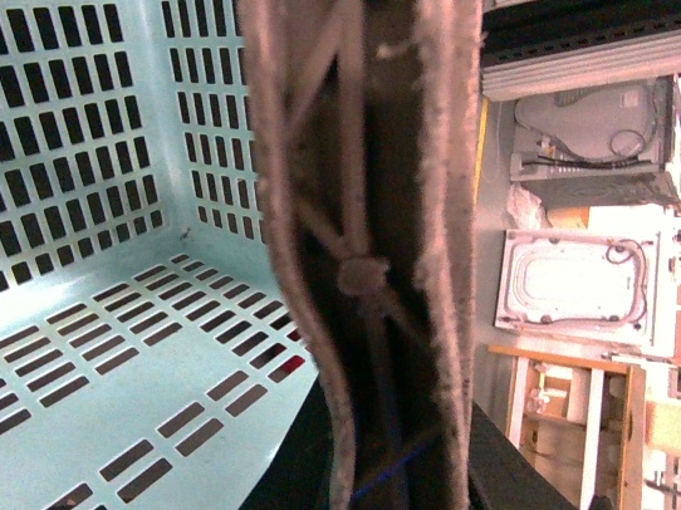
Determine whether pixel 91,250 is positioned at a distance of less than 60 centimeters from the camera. Yes.
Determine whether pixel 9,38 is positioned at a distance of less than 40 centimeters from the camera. Yes.
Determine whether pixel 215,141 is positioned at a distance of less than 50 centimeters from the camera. Yes.
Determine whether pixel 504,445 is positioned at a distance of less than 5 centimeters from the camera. No.
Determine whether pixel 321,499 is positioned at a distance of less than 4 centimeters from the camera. No.
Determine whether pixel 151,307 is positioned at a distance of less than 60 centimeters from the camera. Yes.
